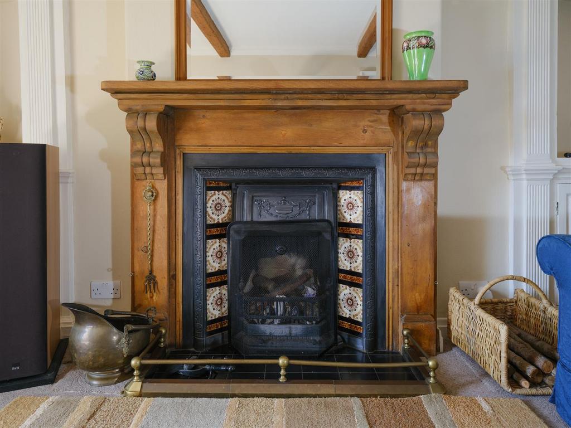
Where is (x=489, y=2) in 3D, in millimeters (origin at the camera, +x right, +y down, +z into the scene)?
(1151, -1192, 2516)

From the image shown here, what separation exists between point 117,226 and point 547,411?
217 centimetres

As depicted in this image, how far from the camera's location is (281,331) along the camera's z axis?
2117mm

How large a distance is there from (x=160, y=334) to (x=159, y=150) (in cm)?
87

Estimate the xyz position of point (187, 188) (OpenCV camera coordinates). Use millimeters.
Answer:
(-479, -124, 2184)

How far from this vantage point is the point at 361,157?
217 cm

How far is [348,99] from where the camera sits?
1.98m

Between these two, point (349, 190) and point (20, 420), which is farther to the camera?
point (349, 190)

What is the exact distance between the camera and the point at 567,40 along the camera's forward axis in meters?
2.62

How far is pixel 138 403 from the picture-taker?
1.67 meters

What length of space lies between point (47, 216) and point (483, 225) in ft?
7.38

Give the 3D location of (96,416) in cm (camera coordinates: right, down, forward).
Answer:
(-67, 72, 159)

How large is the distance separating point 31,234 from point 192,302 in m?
0.77

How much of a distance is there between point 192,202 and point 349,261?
2.73ft

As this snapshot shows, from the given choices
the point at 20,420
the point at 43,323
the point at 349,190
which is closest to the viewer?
the point at 20,420

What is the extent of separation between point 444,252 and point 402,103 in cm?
99

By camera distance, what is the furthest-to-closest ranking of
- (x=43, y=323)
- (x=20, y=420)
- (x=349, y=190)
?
(x=349, y=190)
(x=43, y=323)
(x=20, y=420)

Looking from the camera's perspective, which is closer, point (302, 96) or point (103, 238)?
point (302, 96)

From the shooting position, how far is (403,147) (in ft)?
6.95

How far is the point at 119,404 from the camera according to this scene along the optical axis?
1.66 meters

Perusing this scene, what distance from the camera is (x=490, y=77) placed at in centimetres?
252

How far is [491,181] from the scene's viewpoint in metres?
2.54

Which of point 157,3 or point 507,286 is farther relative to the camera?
point 507,286
